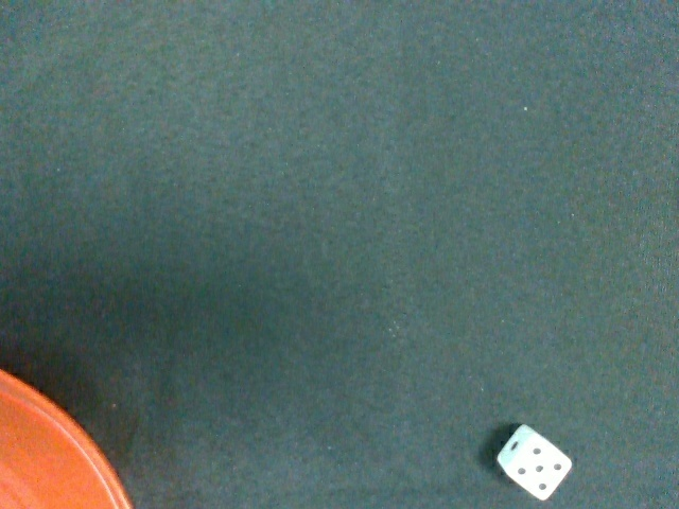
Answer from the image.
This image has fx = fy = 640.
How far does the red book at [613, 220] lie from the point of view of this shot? The camera can't see the red book from here.
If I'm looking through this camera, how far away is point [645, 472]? 22.8 centimetres
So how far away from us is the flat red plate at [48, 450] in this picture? 22.7 centimetres
